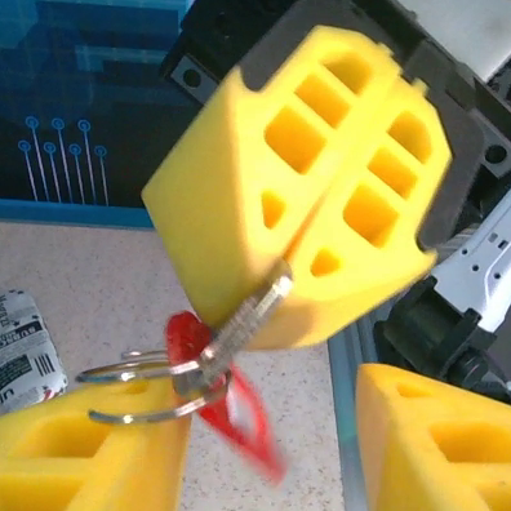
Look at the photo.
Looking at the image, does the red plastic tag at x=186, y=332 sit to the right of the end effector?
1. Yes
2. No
2

